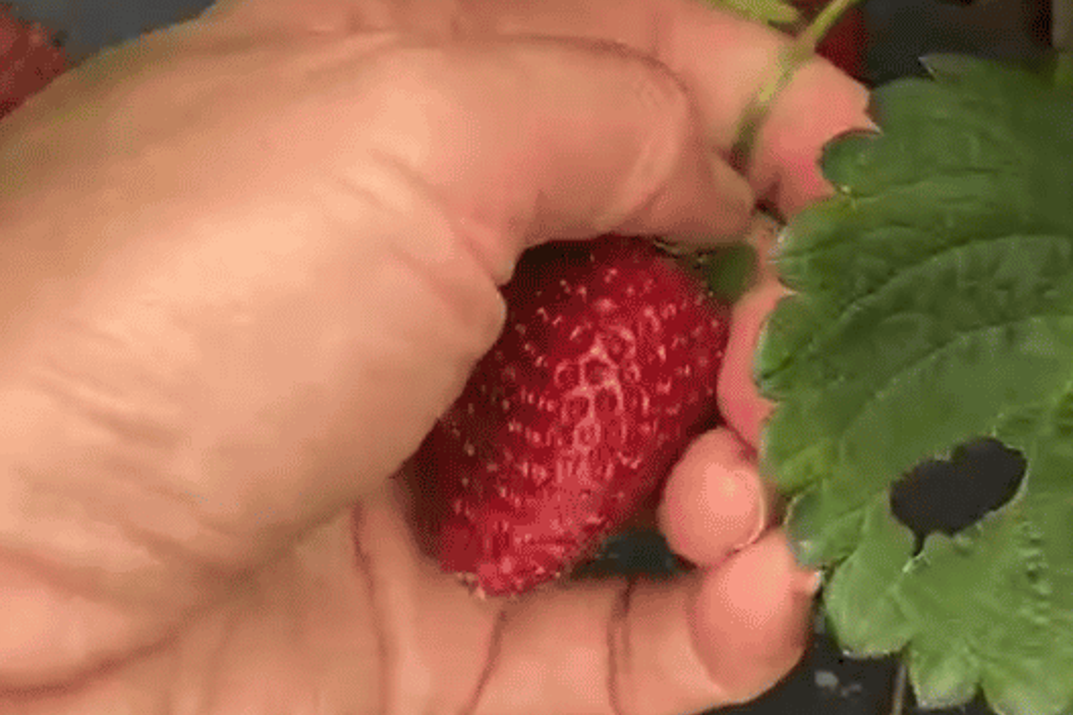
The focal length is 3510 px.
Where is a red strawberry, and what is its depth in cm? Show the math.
Position in the image: (573, 410)
Edges: (463, 575), (670, 261)
Size in the image = sqrt((670 - 463)^2 + (575 - 261)^2) = 376 px
Real size ≈ 4.1 cm
Distance = focal length * real size / size in the image = 3510 * 4.1 / 376 = 38.3 cm
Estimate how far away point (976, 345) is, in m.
0.358
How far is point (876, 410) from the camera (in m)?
0.358
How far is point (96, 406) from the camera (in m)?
0.335
